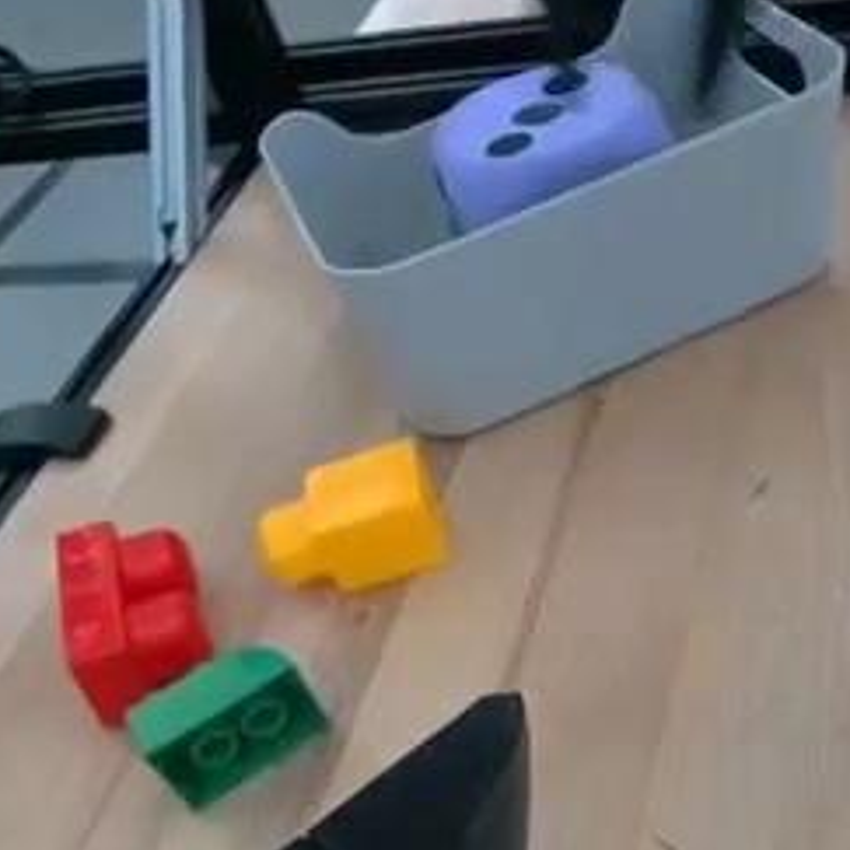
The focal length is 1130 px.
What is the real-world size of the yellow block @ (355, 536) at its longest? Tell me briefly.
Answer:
Maybe 6.1 cm.
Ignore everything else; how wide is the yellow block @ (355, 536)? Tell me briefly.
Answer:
That'd be about 4.3 cm.
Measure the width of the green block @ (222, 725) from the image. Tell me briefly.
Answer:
Around 4.6 cm, I'd say.
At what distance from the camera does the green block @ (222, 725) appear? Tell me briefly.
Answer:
31.9 cm from the camera.
